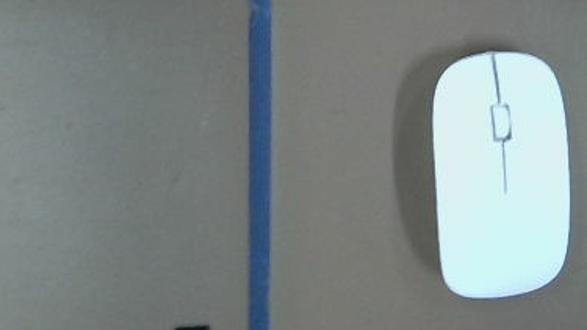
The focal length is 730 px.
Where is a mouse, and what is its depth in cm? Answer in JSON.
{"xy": [500, 121], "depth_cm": 30.4}
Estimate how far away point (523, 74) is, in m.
0.306
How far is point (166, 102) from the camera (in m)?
0.315
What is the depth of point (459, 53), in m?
0.319
